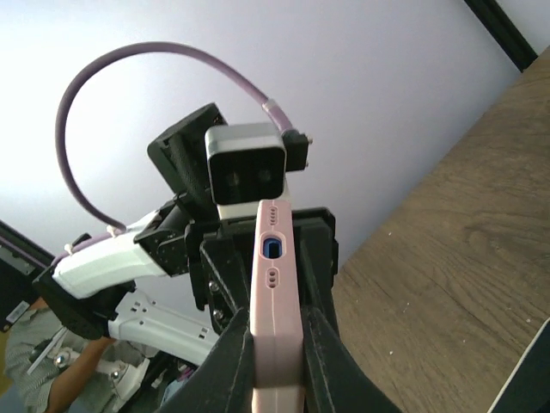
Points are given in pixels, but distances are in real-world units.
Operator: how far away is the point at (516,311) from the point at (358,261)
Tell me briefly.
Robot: Around 33.9 centimetres, point to point.
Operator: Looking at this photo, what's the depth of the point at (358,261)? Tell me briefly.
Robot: That's 70.0 centimetres.
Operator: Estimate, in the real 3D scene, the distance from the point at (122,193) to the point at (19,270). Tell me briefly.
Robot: Approximately 38.3 centimetres.
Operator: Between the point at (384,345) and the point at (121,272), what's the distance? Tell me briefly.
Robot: I'd say 38.1 centimetres.
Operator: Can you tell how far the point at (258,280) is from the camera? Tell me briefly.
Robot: About 8.7 centimetres.
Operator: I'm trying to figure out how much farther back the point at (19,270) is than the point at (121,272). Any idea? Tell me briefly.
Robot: 43.5 centimetres more distance.
